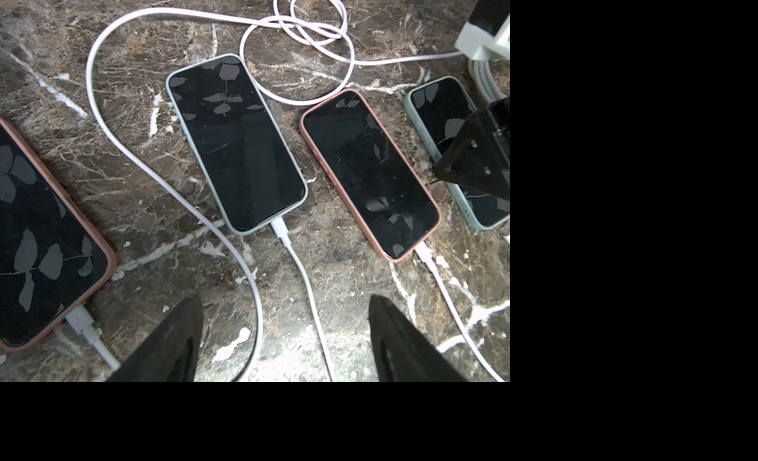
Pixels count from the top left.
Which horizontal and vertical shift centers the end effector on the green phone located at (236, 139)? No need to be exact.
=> Left 4 cm, up 1 cm
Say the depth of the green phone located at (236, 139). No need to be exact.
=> Approximately 21 cm
